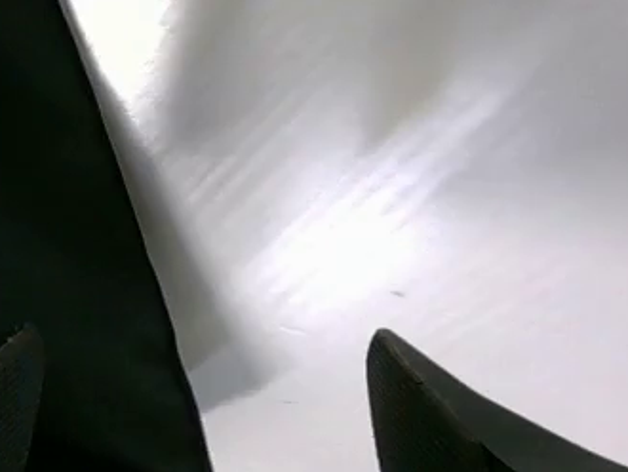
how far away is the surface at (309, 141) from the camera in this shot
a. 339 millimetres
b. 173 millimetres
b
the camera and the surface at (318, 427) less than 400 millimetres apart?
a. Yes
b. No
a
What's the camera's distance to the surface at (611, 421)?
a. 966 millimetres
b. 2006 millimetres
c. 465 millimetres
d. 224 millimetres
d
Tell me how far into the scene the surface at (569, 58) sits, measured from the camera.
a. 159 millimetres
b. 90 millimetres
a
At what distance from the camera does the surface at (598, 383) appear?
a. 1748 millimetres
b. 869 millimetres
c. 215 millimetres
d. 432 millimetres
c
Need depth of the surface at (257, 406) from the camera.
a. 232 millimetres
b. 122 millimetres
a
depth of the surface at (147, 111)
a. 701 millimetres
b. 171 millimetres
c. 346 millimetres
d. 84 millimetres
b
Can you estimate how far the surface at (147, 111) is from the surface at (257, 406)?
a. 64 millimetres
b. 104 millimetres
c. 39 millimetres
b
